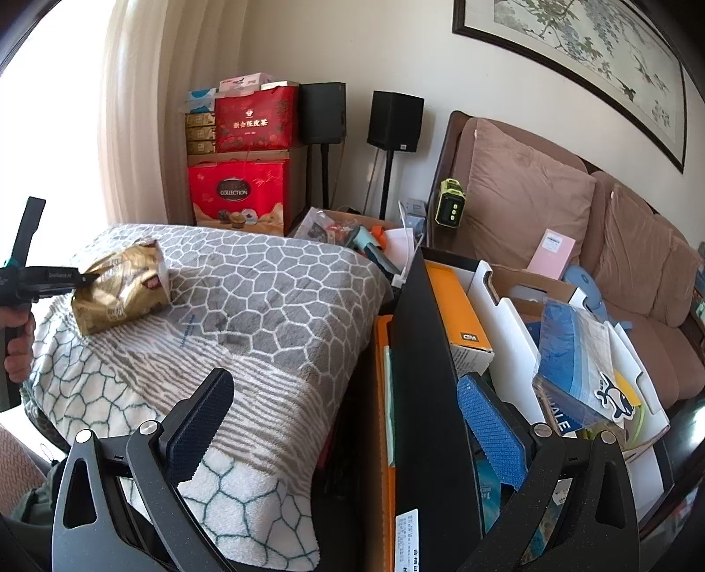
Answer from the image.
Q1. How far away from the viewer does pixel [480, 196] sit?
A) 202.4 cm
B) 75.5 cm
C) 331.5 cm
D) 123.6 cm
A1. B

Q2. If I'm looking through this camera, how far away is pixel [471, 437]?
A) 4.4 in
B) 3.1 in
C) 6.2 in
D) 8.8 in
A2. A

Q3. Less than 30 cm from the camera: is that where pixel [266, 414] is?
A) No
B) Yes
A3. B

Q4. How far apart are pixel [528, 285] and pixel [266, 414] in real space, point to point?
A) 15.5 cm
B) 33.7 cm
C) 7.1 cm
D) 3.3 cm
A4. B

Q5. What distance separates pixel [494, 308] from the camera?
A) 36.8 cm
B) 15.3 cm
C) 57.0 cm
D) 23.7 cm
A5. D

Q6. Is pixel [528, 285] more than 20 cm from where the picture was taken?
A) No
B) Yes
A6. B

